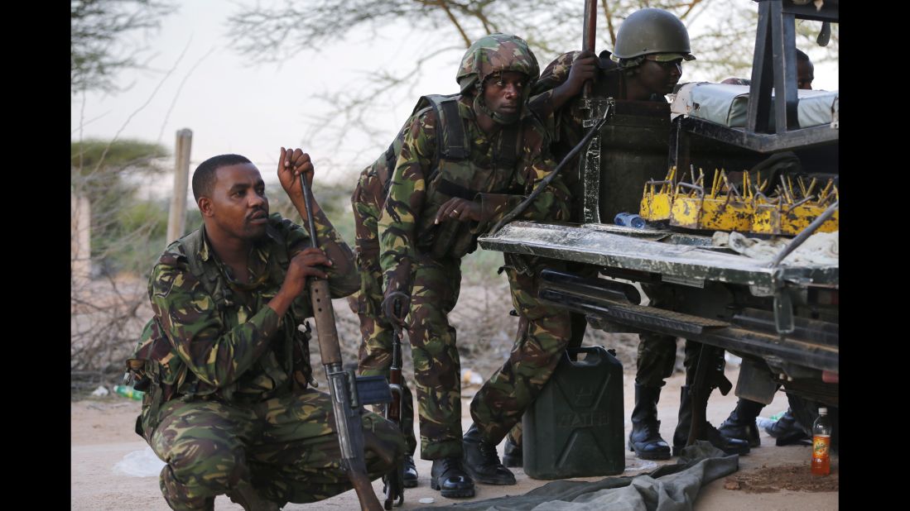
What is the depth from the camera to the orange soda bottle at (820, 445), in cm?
480.9
